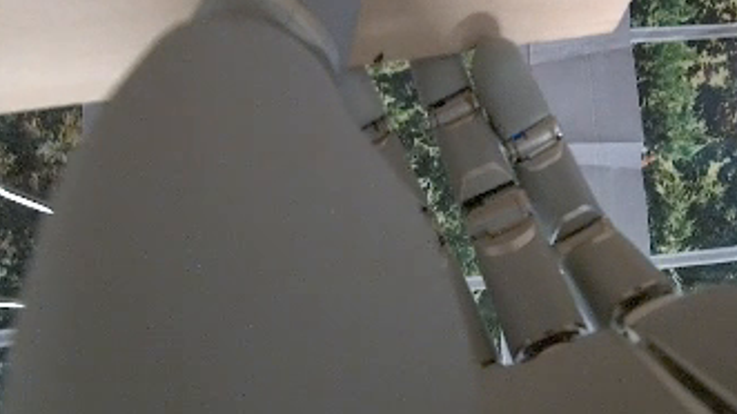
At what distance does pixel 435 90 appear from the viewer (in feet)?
0.496

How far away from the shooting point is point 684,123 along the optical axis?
0.473 m

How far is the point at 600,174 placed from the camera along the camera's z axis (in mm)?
462

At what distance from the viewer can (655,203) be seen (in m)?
0.467

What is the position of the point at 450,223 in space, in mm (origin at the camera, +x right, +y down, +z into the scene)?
(75, 15, 443)

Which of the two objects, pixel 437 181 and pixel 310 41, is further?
pixel 437 181

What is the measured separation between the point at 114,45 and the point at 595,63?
1.470 ft

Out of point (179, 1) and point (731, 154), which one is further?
point (731, 154)

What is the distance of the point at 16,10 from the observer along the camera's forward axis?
0.111 meters

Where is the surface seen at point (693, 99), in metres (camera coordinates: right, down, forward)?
(0.314, -0.095, 0.475)

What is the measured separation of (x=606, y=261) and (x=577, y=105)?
1.258 ft

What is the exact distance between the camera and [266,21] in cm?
7.5

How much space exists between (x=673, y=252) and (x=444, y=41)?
42.6 centimetres

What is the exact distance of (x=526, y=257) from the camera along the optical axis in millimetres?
120

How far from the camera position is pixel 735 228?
0.474m

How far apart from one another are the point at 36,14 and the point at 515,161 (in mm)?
120

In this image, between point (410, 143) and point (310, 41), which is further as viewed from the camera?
point (410, 143)

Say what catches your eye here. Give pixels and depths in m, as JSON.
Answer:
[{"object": "wooden stick", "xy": [130, 21], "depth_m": 0.120}]
